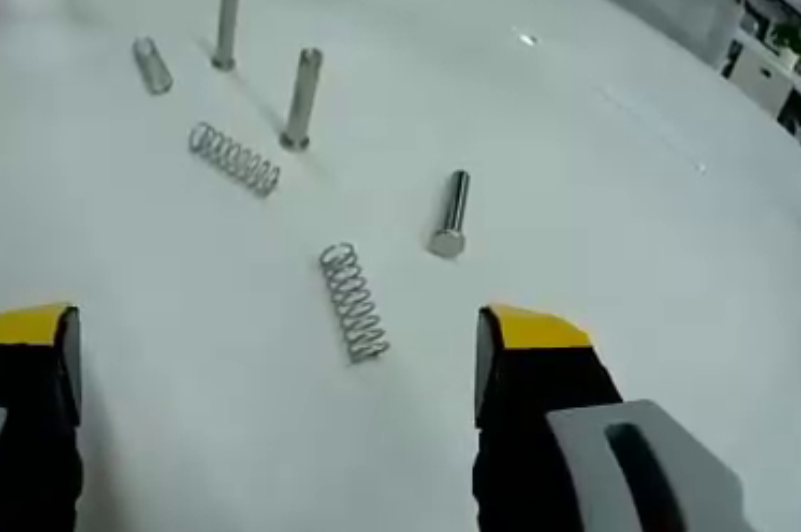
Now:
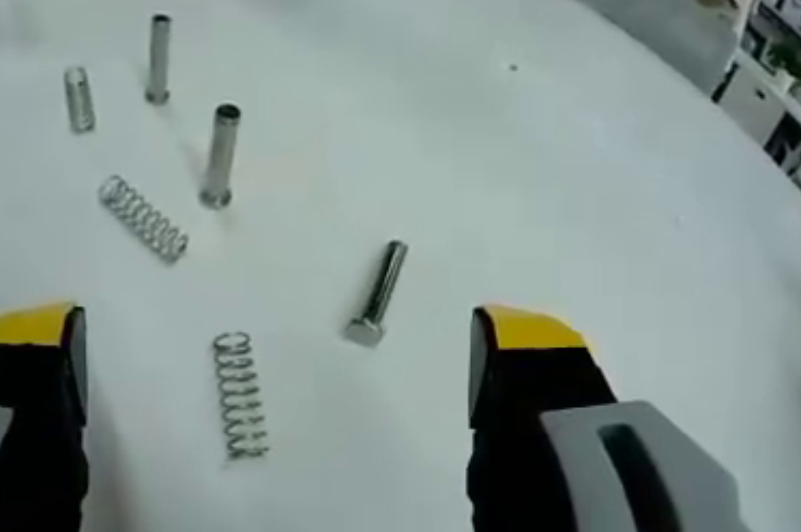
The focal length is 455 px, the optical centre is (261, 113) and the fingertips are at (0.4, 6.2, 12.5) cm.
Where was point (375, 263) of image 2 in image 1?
[445, 189]
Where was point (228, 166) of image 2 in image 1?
[308, 111]
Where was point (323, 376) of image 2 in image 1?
[419, 284]
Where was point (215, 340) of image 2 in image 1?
[321, 255]
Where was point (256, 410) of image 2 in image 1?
[370, 314]
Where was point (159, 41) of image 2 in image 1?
[229, 9]
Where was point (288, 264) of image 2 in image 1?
[370, 193]
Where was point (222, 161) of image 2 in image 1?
[302, 107]
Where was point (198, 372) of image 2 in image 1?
[304, 290]
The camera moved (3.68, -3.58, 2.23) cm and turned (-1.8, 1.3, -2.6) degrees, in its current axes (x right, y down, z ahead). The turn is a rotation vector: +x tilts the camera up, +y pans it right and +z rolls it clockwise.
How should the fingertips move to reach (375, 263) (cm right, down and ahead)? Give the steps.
Same point in image 1: (445, 189)
Lens distortion: small
Corrected for the turn = (445, 189) rotated by (1.8, -1.3, 2.6) degrees = (429, 182)
Disparity in y = 182 - 263 = -81 px
Pixels from centre = 182 - 113 = 69 px
Depth = (focal length * move down - pixels from centre * move ahead) / disparity = (455 * (-3.58) - 69 * 2.23) / (-81) = (-1628.9 - 153.87) / (-81) = -1782.77 / (-81) = 22.0 cm
Right of the camera: about 5.8 cm
Down from the camera: about 7.7 cm
Offset = (right, down, depth) - fingertips = (5.8, 7.7, 22.0) - (0.4, 6.2, 12.5) = (5.4, 1.5, 9.5) cm
Between the fingers? no
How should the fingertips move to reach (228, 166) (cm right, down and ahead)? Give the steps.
Same point in image 1: (308, 111)
Lens distortion: small
Corrected for the turn = (308, 111) rotated by (1.8, -1.3, 2.6) degrees = (298, 99)
Disparity in x = 298 - 228 = 70 px
Pixels from centre = 298 - 261 = 37 px
Depth = (focal length * move right - pixels from centre * move ahead) / disparity = (455 * 3.68 - 37 * 2.23) / 70 = (1674.4 - 82.51) / 70 = 1591.89 / 70 = 22.7 cm
Right of the camera = (x - centre x) * depth / focal length = (228 - 261) * 22.7 / 455 = -1.6 cm
Down from the camera = (y - centre y) * depth / focal length = (166 - 113) * 22.7 / 455 = 2.6 cm
Offset = (right, down, depth) - fingertips = (-1.6, 2.6, 22.7) - (0.4, 6.2, 12.5) = (-2.0, -3.6, 10.2) cm
Between the fingers? no
